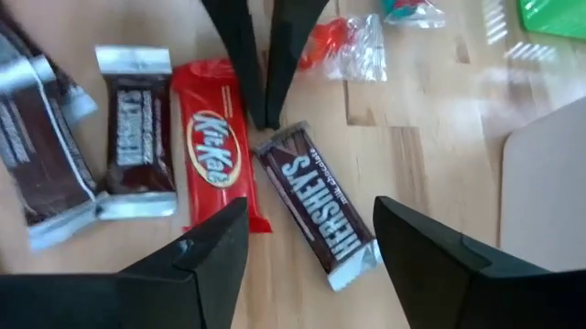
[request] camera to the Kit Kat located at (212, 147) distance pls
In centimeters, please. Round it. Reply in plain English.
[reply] From the lens, the Kit Kat located at (212, 147) is about 14 centimeters away.
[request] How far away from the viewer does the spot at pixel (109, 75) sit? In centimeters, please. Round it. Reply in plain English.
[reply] Measured from the camera, the spot at pixel (109, 75) is 14 centimeters away.
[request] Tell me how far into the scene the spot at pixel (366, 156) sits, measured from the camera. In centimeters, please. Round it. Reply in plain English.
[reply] Measured from the camera, the spot at pixel (366, 156) is 16 centimeters away.
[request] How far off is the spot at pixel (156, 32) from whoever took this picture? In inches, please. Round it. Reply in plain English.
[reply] The camera sees the spot at pixel (156, 32) at a depth of 6 inches.
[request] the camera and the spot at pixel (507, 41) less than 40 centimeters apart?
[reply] yes
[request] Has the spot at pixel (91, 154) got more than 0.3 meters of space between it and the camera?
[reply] no
